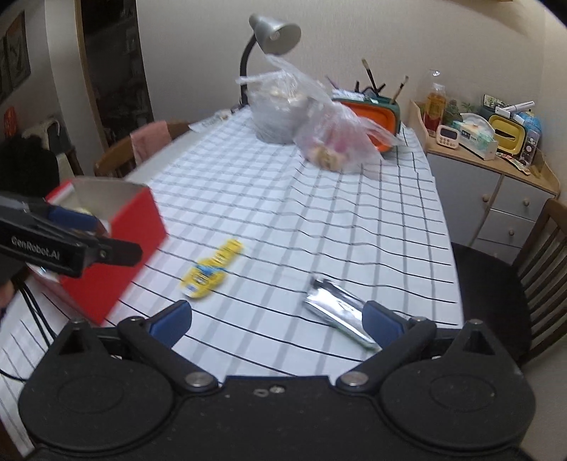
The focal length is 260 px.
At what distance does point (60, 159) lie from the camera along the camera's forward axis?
1367 millimetres

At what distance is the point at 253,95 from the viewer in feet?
2.257

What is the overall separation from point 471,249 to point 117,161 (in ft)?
4.402

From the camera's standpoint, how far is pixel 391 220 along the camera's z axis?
1.491ft

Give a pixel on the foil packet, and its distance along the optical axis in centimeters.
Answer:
(335,310), 30.5 centimeters

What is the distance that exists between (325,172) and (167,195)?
361 millimetres

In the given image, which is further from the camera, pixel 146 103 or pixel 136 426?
pixel 146 103

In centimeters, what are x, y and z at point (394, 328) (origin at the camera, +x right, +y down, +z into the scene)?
(4.6, 3.5, 9.5)

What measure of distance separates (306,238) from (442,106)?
0.678m

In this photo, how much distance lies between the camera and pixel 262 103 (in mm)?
666

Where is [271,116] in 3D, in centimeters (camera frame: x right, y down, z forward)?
(-2.0, -34.3, 66.5)

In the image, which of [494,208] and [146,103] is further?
[146,103]

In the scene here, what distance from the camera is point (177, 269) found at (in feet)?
1.276

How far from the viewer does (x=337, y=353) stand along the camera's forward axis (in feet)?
0.935

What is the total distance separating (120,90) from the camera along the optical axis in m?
2.658

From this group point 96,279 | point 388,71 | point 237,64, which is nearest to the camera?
point 96,279

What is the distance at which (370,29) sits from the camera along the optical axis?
691mm

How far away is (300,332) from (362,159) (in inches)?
16.05
